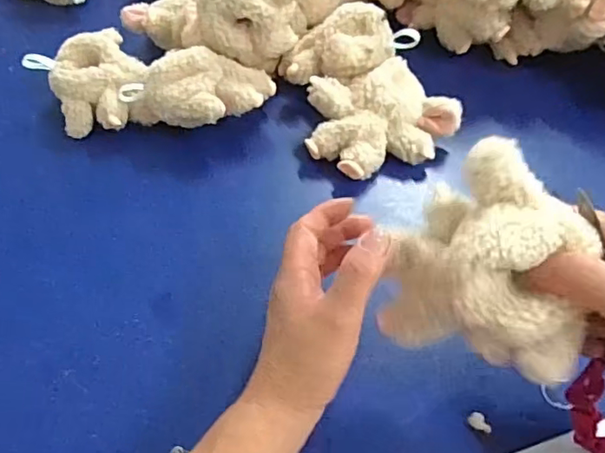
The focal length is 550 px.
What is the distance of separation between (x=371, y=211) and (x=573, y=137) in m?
0.21

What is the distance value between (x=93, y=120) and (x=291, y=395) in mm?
352

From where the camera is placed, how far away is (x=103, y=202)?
493 mm

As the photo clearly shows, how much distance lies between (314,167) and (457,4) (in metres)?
0.23

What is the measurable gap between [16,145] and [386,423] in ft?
1.41

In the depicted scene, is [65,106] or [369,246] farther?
[65,106]

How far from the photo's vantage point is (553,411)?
38.8cm

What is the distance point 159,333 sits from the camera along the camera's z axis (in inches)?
16.21

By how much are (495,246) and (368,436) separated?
0.529ft

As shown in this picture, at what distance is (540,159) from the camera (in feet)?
1.79

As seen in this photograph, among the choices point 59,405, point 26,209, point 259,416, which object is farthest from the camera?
point 26,209

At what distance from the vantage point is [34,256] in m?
0.45

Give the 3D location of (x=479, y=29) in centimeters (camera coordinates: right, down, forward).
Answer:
(16.9, -19.3, 58.3)

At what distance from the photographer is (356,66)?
1.780 feet

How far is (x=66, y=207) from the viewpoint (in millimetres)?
485

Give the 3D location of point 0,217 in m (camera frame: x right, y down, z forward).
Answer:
(-0.278, -0.009, 0.470)

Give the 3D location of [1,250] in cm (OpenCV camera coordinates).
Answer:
(-26.6, 2.1, 45.0)

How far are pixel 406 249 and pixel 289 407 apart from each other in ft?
0.38

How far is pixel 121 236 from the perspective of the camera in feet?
1.54

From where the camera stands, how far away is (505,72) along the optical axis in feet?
2.07

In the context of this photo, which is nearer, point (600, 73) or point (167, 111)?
point (167, 111)

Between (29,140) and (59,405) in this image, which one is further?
(29,140)

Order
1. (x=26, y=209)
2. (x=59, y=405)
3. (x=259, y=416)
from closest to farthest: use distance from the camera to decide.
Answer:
1. (x=259, y=416)
2. (x=59, y=405)
3. (x=26, y=209)
